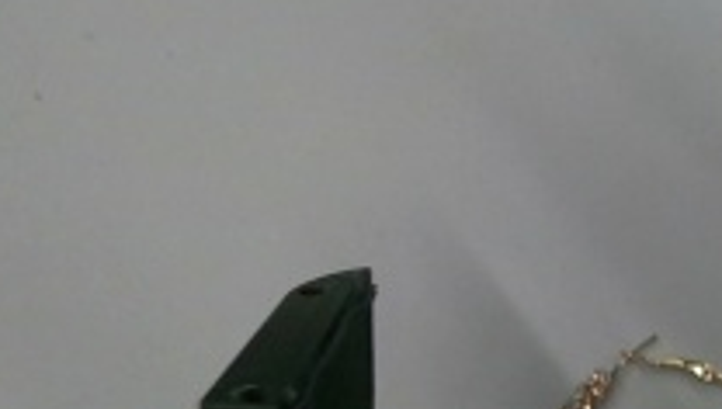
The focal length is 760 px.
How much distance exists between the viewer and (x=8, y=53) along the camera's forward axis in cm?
20.5

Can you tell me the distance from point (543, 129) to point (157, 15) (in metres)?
0.100

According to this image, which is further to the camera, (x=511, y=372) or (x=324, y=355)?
(x=511, y=372)

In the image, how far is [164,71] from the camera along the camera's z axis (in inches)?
7.42

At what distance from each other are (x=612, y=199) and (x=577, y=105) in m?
0.023

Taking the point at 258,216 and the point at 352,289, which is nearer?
the point at 352,289

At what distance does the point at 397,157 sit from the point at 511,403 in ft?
0.188

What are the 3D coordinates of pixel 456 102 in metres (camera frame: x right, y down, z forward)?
(0.021, -0.022, 0.162)

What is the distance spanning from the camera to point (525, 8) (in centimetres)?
16.8

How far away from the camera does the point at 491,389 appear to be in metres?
0.132

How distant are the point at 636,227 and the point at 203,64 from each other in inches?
4.19

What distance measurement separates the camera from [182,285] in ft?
0.528

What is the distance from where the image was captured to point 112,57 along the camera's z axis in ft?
0.639

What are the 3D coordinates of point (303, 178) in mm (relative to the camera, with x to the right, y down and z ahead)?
(-11, -5, 164)

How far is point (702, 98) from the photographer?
145 mm

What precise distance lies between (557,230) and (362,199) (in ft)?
0.133

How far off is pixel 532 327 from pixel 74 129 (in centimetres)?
11.6

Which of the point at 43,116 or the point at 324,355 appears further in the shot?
the point at 43,116

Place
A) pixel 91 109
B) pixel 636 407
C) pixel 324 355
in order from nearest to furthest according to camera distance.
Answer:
pixel 324 355, pixel 636 407, pixel 91 109

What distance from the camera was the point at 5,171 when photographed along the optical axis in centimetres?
18.8

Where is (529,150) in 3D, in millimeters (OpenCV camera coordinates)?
(35, -11, 152)

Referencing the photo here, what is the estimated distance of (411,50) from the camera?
172 millimetres

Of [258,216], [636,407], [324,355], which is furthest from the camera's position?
[258,216]
